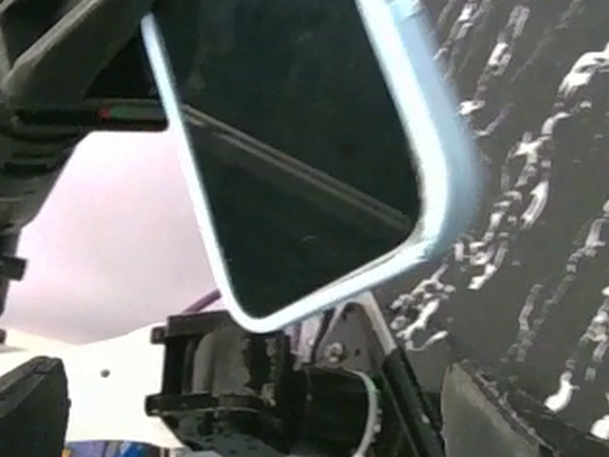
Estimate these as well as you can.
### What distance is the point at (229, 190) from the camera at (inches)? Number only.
7.4

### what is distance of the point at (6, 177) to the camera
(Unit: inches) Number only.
11.9

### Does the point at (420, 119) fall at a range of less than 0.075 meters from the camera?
no

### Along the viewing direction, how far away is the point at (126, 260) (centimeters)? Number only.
80.0

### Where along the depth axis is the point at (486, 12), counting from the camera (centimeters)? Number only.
58.0

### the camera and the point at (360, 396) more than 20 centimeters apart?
yes

